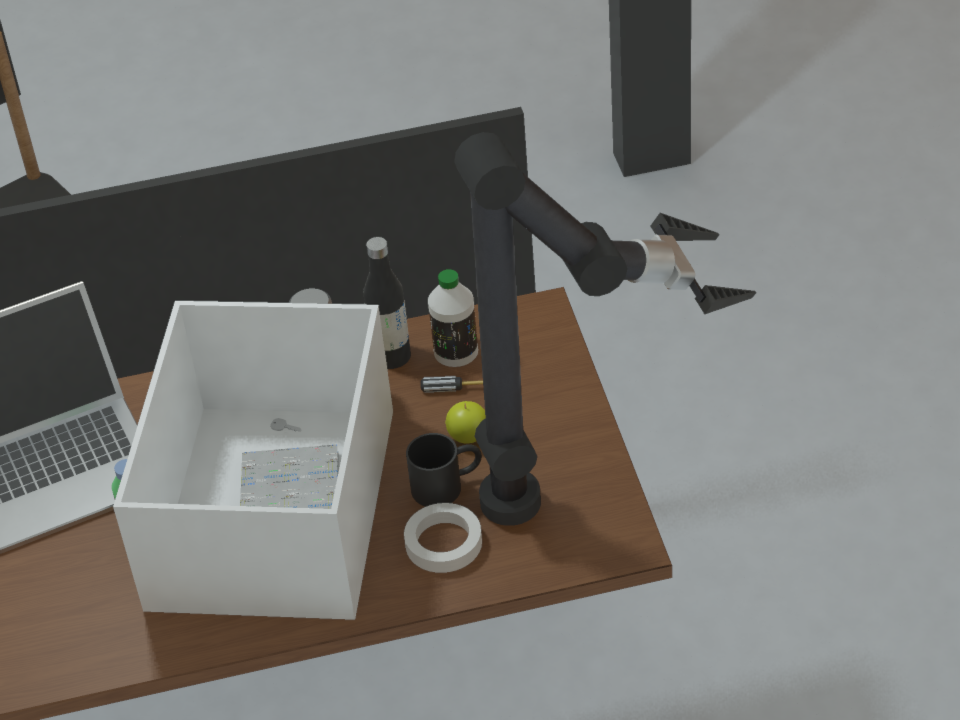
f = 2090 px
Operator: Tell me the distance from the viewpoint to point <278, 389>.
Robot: 3.14m
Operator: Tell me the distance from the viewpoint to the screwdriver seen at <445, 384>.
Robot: 3.17m
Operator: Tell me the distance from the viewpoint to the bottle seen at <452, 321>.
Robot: 3.15m
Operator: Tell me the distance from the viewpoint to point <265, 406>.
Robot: 3.17m
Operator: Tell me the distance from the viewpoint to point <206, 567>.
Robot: 2.83m
